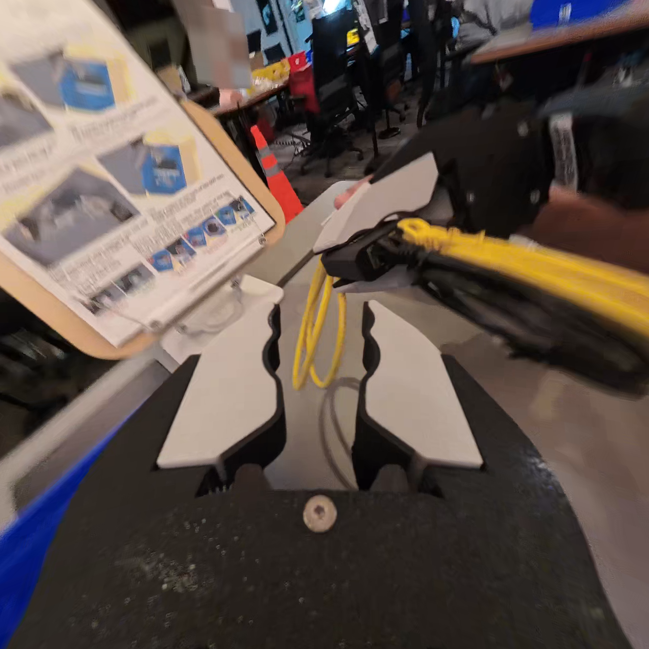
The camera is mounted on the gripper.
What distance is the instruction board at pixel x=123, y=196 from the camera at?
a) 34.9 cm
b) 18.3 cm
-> a)
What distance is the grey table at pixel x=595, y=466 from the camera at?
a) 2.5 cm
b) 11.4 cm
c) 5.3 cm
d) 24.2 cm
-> d)
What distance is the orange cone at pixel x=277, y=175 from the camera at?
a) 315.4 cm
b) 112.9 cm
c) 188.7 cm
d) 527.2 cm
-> c)
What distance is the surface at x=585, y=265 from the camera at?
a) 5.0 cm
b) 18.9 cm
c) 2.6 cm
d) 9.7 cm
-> d)
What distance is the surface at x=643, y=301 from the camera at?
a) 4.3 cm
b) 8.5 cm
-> b)
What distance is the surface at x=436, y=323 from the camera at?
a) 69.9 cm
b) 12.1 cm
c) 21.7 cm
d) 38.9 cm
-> d)
